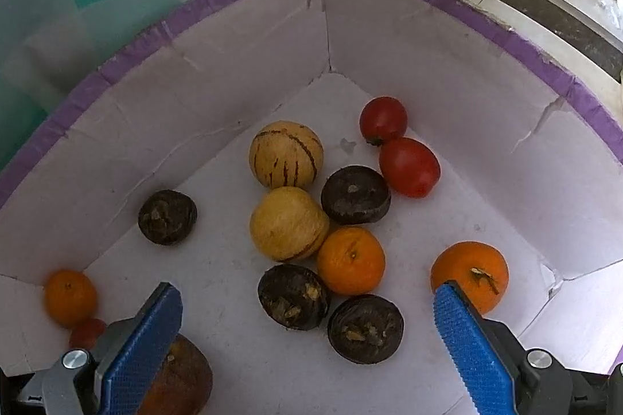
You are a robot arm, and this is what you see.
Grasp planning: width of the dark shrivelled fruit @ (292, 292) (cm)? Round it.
4
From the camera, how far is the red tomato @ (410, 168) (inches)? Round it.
8
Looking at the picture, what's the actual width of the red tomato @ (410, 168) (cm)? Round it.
4
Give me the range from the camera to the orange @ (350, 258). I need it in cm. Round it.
19
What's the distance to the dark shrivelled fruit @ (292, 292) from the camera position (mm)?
192
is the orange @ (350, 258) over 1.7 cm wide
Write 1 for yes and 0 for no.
1
